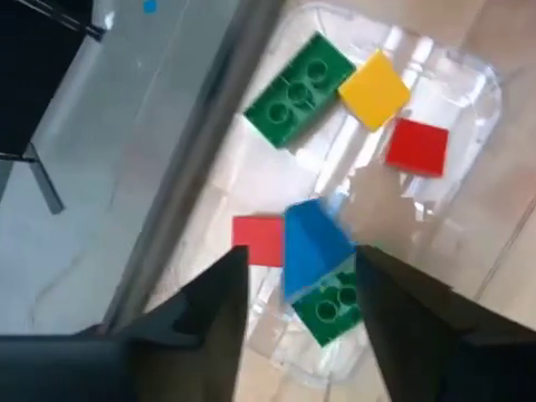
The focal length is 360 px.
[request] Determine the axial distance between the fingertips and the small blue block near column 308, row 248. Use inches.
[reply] 3.5 inches
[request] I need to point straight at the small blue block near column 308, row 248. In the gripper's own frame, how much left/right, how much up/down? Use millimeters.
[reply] right by 12 millimeters, then down by 39 millimeters
